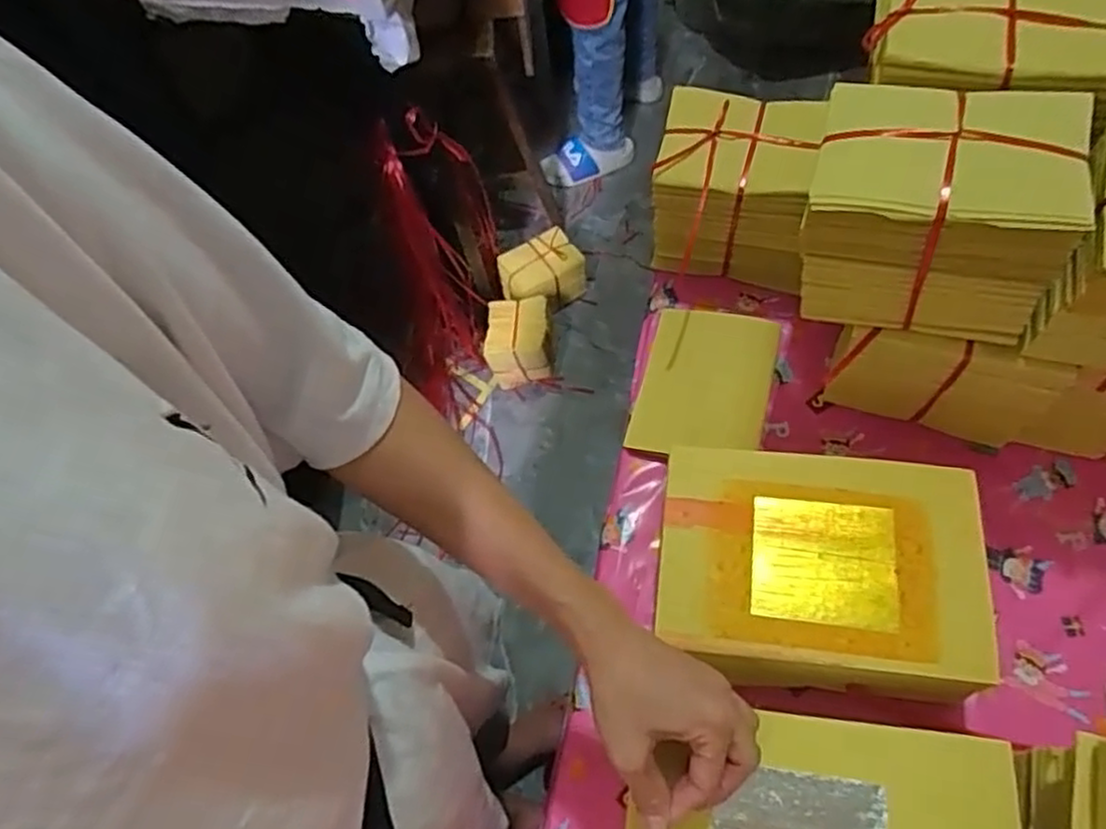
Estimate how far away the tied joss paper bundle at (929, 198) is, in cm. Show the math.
Edges: (801, 222), (1095, 220)
Real size ≈ 20.8 cm
Apparent size = √((1095 - 801)² + (222 - 220)²) = 294 px
Focal length ≈ 720 px
Depth = focal length × real size / apparent size = 720 × 20.8 / 294 = 50.9 cm
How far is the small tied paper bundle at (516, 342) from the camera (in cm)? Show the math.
Edges: (514, 300), (514, 389)
Real size ≈ 19.2 cm
Apparent size = 389 - 300 = 89 px
Depth = focal length × real size / apparent size = 720 × 19.2 / 89 = 155.3 cm
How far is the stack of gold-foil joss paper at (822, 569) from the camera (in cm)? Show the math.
Edges: (657, 574), (989, 576)
Real size ≈ 25.7 cm
Apparent size = √((989 - 657)² + (576 - 574)²) = 332 px
Depth = focal length × real size / apparent size = 720 × 25.7 / 332 = 55.7 cm
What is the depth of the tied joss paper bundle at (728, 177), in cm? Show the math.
Edges: (747, 97), (718, 275)
Real size ≈ 17.5 cm
Apparent size = √((747 - 718)² + (275 - 97)²) = 180 px
Depth = focal length × real size / apparent size = 720 × 17.5 / 180 = 70.0 cm
